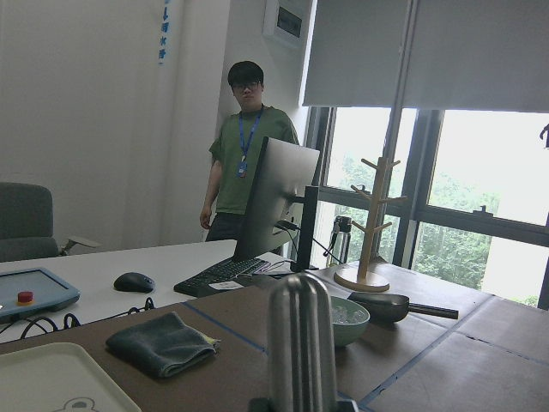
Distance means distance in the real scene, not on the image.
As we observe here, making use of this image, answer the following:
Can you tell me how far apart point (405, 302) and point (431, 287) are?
0.376 metres

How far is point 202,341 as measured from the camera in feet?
2.006

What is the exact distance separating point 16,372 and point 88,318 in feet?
1.357

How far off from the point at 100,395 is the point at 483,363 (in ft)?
2.020

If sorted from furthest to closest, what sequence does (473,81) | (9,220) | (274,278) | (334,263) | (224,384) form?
(473,81), (9,220), (334,263), (274,278), (224,384)

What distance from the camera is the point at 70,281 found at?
1.098m

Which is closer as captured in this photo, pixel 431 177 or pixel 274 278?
pixel 274 278

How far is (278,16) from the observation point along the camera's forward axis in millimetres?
2602

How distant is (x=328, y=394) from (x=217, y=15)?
2585 millimetres

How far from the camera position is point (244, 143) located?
2280mm

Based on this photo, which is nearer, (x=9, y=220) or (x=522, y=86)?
(x=9, y=220)

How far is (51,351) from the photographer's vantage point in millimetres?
544

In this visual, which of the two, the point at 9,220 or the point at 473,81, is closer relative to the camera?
the point at 9,220

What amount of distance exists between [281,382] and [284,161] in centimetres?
98.4

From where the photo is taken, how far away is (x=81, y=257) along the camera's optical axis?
130.7 cm

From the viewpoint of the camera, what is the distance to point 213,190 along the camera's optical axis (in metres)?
2.386

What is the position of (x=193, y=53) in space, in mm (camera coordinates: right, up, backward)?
(-511, 969, -2500)

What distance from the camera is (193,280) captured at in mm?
1184

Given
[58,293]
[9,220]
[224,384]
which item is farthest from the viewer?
[9,220]

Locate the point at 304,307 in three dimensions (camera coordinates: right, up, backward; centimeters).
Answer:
(1.0, -3.2, -12.8)

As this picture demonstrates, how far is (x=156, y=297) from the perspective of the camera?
1064mm

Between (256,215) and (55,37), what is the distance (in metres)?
1.931

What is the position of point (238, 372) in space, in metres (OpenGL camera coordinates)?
(-0.051, -0.232, -0.565)
